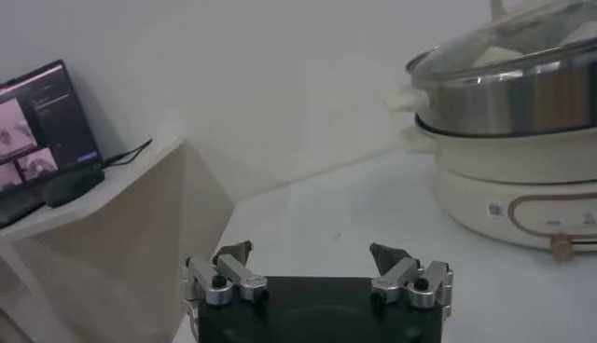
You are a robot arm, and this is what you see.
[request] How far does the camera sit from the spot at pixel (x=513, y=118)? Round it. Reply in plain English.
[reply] The camera is separated from the spot at pixel (x=513, y=118) by 28 centimeters.
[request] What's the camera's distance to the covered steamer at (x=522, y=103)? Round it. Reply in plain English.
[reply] The camera is separated from the covered steamer at (x=522, y=103) by 27 centimeters.
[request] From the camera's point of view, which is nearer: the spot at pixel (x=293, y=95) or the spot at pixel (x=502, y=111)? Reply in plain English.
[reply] Looking at the spot at pixel (x=293, y=95) and the spot at pixel (x=502, y=111), the camera sits closer to the spot at pixel (x=502, y=111).
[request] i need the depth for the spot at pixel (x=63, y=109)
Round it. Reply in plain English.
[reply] From the viewpoint of this photo, the spot at pixel (x=63, y=109) is 69 centimeters away.
